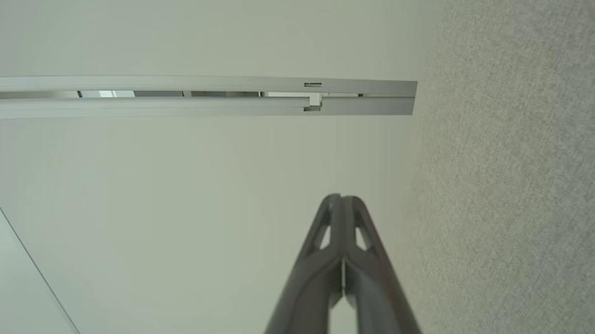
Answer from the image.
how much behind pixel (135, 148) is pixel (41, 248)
With pixel (135, 148) set to zero depth, pixel (41, 248) sits at 13.1 cm.
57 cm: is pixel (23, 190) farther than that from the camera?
Yes
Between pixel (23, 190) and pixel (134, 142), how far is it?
The 3D distance between pixel (134, 142) and pixel (23, 190) comes to 28.3 cm.
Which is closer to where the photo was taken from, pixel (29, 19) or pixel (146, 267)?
Of pixel (29, 19) and pixel (146, 267), the lower depth value goes to pixel (29, 19).
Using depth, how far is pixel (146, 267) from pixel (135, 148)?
Pixel (135, 148) lies at a distance from pixel (146, 267) of about 33.1 cm.
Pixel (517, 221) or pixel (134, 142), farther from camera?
In terms of distance to the camera, between pixel (517, 221) and pixel (134, 142) the larger belongs to pixel (134, 142).
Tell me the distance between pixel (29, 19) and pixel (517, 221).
The estimated distance from pixel (517, 221) to pixel (29, 19) is 76.9 cm.
